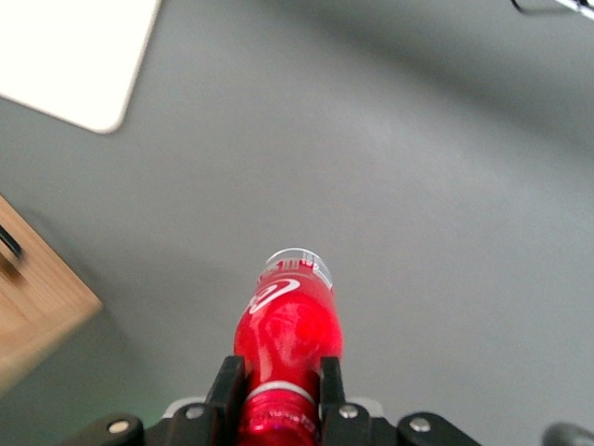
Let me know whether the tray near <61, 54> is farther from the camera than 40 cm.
Yes.
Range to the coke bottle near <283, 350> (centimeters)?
Around 14.9 cm.
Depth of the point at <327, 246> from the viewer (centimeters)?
Around 66.3 cm.
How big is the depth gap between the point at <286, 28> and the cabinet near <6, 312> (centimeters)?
Around 17.2 cm.
